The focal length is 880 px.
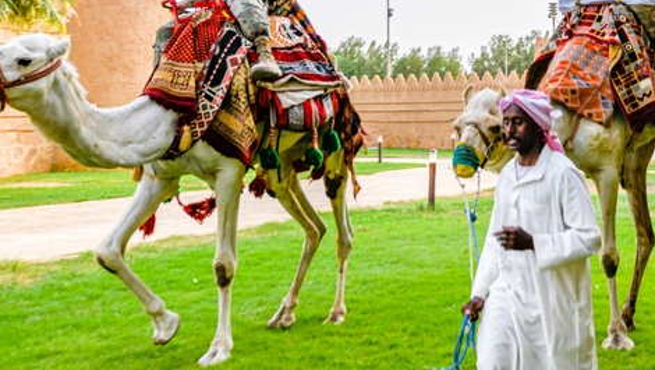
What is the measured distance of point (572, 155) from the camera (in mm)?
6058

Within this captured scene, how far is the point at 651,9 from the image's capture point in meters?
6.61

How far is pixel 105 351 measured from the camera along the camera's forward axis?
625 centimetres

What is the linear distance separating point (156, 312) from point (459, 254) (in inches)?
221

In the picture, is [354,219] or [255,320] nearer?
[255,320]

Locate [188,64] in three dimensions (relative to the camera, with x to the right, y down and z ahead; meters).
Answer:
(-0.91, -0.79, 5.80)

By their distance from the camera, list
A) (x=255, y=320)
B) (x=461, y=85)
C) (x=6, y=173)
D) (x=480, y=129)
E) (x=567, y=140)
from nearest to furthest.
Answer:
(x=480, y=129)
(x=567, y=140)
(x=255, y=320)
(x=6, y=173)
(x=461, y=85)

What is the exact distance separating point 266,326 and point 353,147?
6.01ft

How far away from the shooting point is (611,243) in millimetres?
6138

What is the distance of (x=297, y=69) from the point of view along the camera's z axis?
6775 millimetres

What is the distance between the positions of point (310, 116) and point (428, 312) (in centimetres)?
199

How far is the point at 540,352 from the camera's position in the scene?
11.9 feet

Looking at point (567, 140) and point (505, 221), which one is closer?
point (505, 221)

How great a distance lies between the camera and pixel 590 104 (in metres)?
5.93

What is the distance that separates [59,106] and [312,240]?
3.13 m

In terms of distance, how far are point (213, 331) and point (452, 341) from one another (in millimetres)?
1821

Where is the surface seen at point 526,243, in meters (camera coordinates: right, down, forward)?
(0.82, 0.24, 3.60)

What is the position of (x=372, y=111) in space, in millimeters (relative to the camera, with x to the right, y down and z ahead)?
(2337, -3803, 45347)

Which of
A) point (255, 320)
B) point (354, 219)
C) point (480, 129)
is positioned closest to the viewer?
point (480, 129)

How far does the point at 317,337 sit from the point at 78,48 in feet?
80.6

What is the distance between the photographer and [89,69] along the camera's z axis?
2894 cm

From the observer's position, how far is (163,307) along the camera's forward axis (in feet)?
18.6

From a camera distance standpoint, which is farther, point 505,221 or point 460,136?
point 460,136
